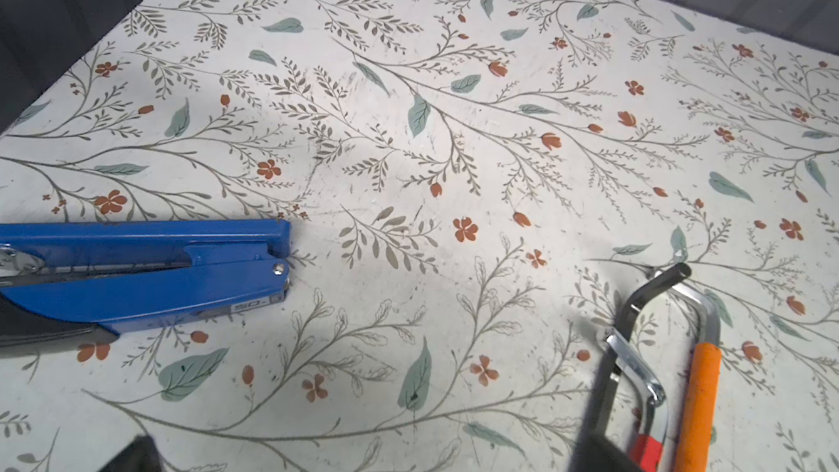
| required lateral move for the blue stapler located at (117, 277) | Left |
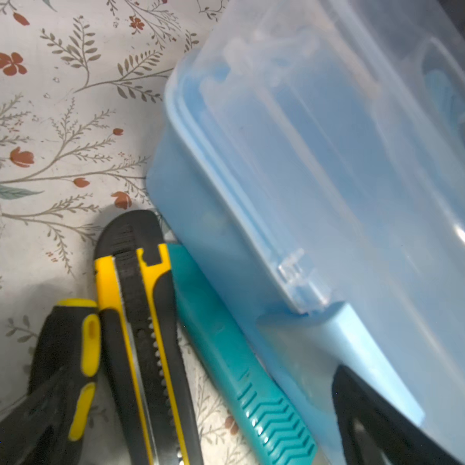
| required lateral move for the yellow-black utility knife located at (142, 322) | Left |
